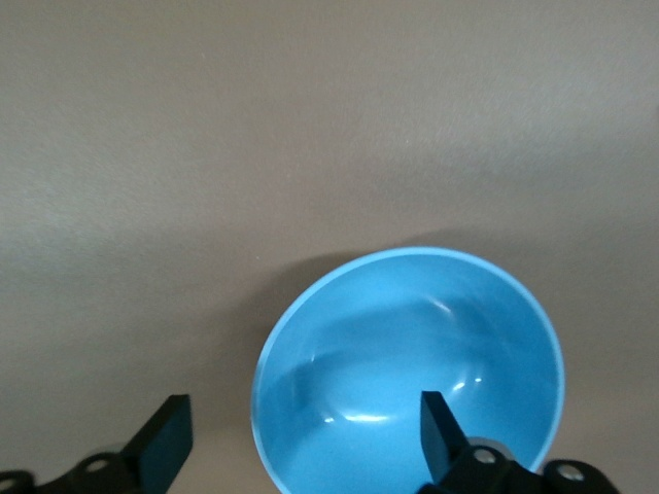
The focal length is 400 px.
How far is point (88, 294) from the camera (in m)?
0.208
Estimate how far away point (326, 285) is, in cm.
16.9
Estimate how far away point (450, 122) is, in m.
0.209
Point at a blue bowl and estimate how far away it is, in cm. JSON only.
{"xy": [402, 323], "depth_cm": 20.9}
